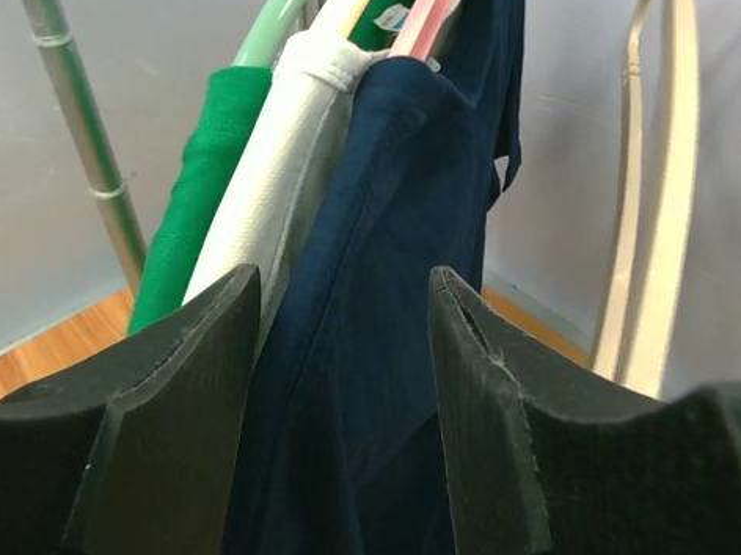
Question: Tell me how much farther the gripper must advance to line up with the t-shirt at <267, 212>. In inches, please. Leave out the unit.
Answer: 0.7

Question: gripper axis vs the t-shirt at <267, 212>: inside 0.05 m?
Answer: Yes

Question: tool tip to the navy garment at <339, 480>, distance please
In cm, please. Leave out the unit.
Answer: 5.8

